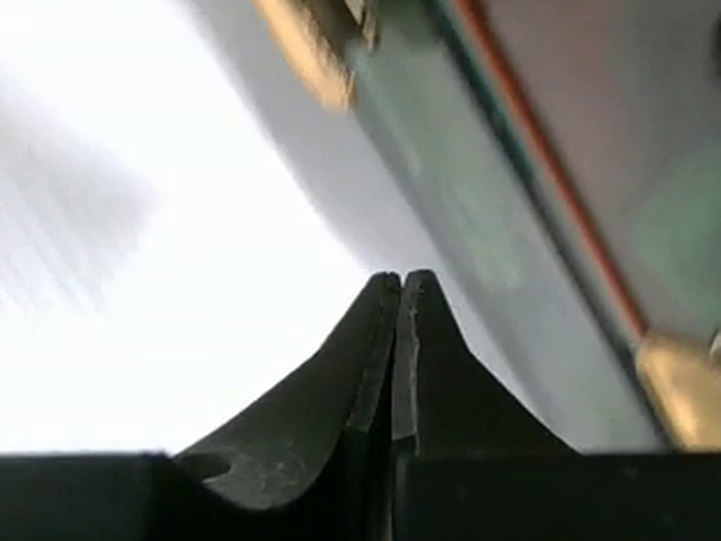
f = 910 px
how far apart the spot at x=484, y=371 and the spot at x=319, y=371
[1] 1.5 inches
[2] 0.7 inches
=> 2
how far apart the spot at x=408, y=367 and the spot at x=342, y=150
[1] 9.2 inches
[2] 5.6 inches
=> 2
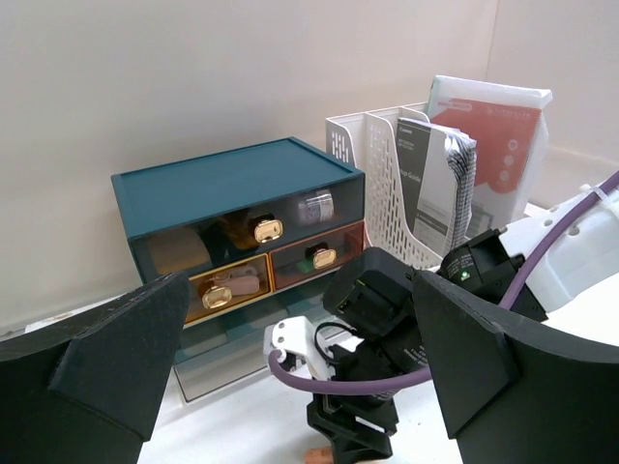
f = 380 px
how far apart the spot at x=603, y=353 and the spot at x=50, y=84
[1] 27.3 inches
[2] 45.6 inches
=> 1
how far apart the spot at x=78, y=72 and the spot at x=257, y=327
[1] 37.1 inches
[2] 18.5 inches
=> 2
